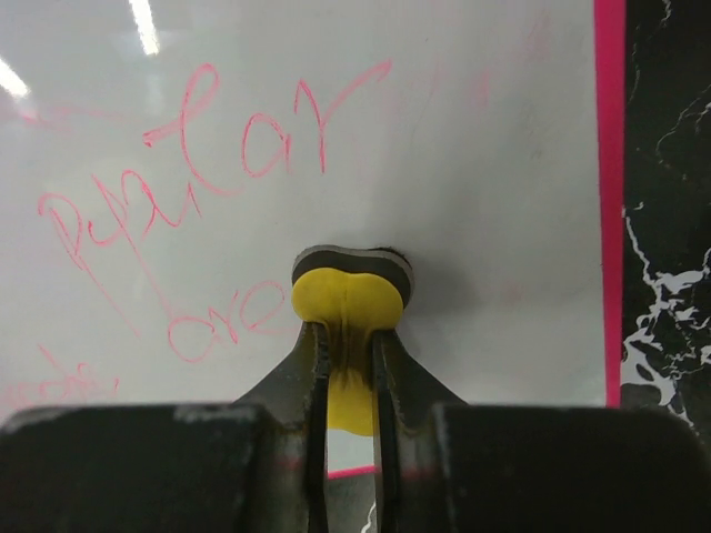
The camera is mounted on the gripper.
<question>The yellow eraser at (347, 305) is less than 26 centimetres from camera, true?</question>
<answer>Yep</answer>
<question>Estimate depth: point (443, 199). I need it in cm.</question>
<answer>Roughly 13.5 centimetres</answer>
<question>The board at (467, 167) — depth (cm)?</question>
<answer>Roughly 12.9 centimetres</answer>
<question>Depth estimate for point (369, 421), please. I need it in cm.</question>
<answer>Roughly 13.0 centimetres</answer>
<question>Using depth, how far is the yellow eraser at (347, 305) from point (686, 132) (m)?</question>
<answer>Roughly 0.220 metres</answer>
